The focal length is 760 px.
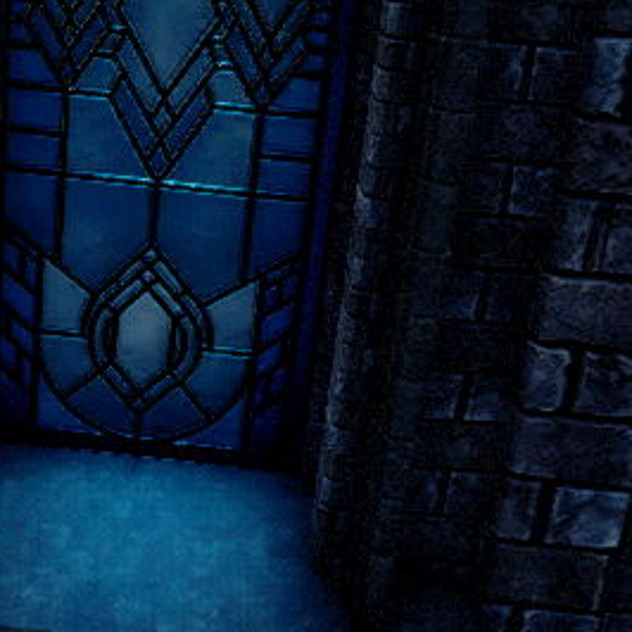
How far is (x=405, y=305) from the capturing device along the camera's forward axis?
2285mm

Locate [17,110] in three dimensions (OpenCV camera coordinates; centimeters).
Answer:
(-109, -74, 258)

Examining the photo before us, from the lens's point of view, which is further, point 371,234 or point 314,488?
point 314,488

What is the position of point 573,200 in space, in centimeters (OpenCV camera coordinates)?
(77, -37, 237)

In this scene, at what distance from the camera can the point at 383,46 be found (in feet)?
7.19

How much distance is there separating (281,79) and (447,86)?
799 mm

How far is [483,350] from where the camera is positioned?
2.64 m

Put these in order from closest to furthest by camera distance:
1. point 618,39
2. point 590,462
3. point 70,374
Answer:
1. point 618,39
2. point 590,462
3. point 70,374

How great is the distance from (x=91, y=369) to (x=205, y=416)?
1.61 ft

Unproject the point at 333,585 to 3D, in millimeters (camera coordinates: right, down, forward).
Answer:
(41, 882, 2876)

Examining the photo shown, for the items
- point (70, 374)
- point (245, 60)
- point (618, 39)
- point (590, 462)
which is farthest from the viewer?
point (70, 374)

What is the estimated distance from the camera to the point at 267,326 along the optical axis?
3.00 metres

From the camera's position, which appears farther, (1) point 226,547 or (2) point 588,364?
(1) point 226,547

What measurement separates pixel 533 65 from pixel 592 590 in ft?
5.94

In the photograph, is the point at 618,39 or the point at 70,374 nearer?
the point at 618,39

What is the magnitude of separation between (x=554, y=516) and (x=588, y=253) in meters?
0.93

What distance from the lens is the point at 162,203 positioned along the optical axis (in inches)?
109

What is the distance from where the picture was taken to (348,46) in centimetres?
257

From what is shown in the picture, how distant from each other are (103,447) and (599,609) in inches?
74.1

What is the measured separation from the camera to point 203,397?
3.11 meters

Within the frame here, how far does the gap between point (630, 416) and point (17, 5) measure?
248 cm

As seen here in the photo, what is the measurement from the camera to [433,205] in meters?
2.13

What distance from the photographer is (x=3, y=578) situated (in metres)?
2.65
